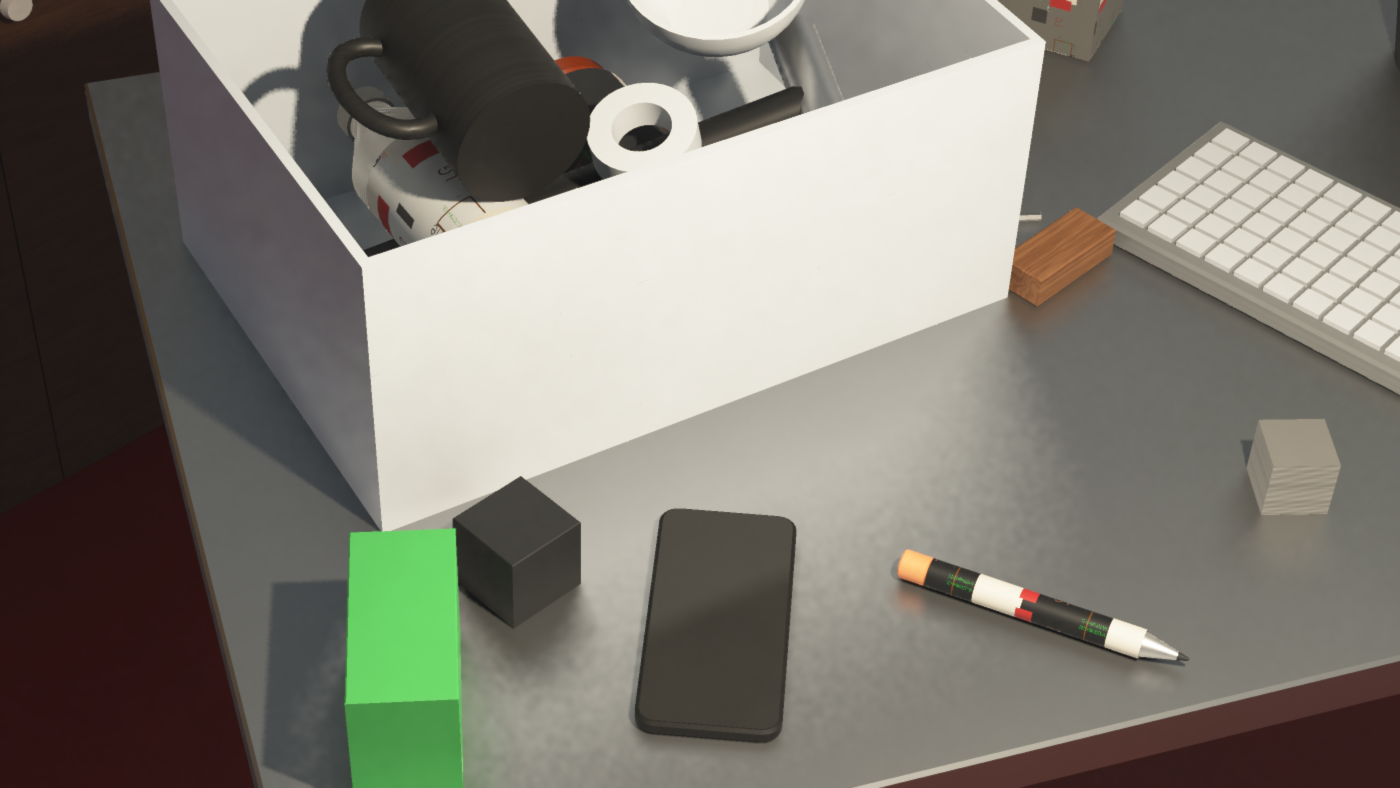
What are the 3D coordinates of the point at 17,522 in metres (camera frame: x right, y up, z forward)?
(-0.669, -0.126, 2.445)

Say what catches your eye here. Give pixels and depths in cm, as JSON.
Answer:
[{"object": "marker", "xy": [1034, 607], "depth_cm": 119.3}, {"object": "mug", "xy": [469, 91], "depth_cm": 121.1}]

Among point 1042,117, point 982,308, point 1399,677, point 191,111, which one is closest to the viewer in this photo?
point 1399,677

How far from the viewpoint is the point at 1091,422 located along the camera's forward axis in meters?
1.31

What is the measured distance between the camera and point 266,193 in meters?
1.22

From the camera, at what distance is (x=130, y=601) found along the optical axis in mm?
2373

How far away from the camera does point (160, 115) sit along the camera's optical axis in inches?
58.38

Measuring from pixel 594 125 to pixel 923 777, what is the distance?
0.39 metres

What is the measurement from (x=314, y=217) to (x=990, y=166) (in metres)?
0.36

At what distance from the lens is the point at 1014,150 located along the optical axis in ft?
4.29

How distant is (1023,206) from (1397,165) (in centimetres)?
23.3

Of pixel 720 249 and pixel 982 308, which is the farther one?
pixel 982 308

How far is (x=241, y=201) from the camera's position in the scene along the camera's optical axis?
1.26 metres

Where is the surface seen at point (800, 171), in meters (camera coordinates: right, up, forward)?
(0.050, 0.110, 1.232)

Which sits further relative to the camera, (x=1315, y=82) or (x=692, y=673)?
(x=1315, y=82)

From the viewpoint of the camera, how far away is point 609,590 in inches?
47.63

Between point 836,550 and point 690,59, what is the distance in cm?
39.7

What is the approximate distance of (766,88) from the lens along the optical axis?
1517mm
